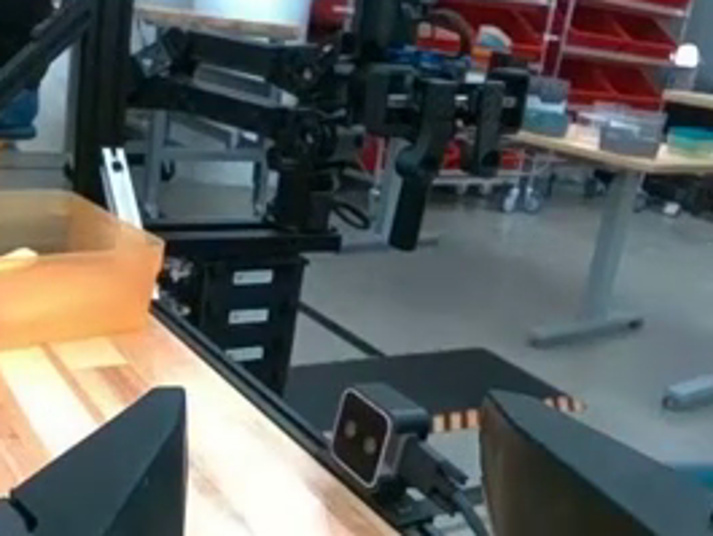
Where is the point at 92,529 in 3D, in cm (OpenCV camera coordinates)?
(-2.1, 2.1, 6.6)

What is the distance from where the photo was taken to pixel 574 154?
3247 millimetres

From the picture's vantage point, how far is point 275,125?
35.94 inches

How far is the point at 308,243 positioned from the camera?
36.87 inches

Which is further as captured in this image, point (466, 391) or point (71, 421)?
point (466, 391)

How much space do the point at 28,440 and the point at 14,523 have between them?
0.44 meters

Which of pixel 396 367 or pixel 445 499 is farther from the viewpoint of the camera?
pixel 396 367

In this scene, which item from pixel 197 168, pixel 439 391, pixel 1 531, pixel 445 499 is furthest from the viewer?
pixel 197 168

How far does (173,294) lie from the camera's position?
875mm

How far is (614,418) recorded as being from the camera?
9.599ft

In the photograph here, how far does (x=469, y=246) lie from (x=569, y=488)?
4.78 metres

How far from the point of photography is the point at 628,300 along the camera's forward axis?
14.036ft

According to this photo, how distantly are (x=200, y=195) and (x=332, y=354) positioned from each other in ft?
4.75

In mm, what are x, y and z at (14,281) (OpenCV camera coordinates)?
(-231, 9, 565)

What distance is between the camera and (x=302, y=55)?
904 mm

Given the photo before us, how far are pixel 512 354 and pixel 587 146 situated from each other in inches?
31.60

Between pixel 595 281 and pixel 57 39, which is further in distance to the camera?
pixel 595 281

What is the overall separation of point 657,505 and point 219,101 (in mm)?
905

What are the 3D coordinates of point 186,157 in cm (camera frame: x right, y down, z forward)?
(-82.2, -52.8, 412.5)

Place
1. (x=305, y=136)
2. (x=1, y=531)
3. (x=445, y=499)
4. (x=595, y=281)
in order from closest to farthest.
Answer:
(x=1, y=531) < (x=445, y=499) < (x=305, y=136) < (x=595, y=281)

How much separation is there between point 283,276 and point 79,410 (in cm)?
42.9

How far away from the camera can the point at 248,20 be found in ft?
14.02

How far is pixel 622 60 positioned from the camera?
18.842 ft
